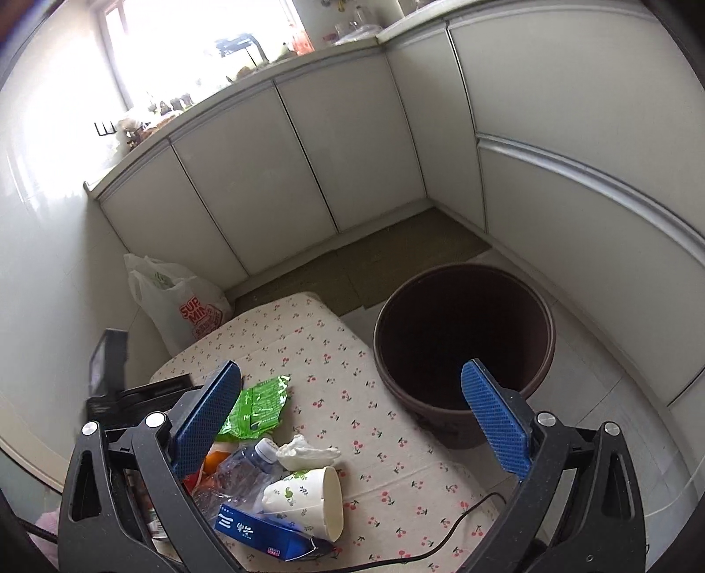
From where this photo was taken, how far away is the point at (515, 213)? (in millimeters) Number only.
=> 577
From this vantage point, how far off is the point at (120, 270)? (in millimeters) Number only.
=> 729
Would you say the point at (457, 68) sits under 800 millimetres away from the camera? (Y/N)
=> Y
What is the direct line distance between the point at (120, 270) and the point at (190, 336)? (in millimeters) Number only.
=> 378
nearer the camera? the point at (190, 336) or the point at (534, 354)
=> point at (534, 354)
